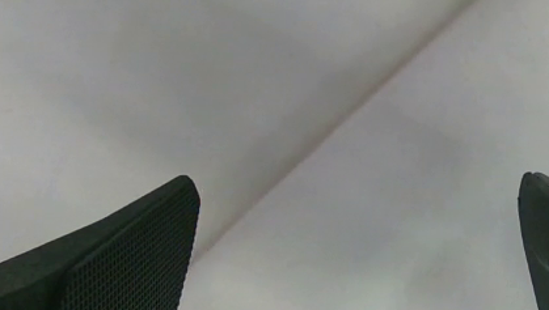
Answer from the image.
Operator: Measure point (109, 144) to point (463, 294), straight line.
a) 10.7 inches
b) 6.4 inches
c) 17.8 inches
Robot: b) 6.4 inches
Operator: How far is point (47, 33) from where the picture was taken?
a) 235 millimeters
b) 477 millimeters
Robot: a) 235 millimeters
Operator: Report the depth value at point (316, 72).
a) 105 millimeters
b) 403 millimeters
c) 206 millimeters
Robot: c) 206 millimeters
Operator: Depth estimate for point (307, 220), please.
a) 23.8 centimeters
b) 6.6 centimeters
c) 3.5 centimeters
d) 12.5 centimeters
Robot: a) 23.8 centimeters
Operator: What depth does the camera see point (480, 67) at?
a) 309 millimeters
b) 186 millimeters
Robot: b) 186 millimeters
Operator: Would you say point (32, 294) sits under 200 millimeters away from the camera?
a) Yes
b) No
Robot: a) Yes
